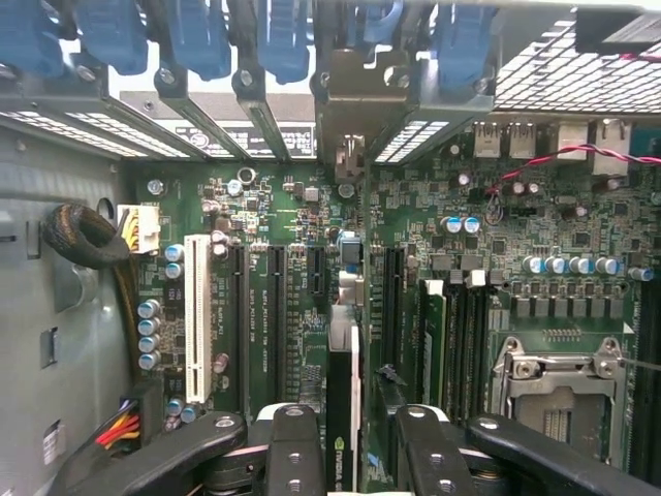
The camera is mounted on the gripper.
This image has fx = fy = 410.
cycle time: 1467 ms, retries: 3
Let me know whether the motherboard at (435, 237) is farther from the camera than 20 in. No
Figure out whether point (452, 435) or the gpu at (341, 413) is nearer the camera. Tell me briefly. Point (452, 435), by the look of it.
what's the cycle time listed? 1467 ms
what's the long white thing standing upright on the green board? it's a white expansion slot on the motherboard.
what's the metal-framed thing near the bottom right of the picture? that's the cpu socket on the motherboard.
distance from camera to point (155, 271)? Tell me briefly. I'd say 8.5 in.
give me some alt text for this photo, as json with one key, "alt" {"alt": "view inside an open computer case, with a black gripper reaching in over a green motherboard"}
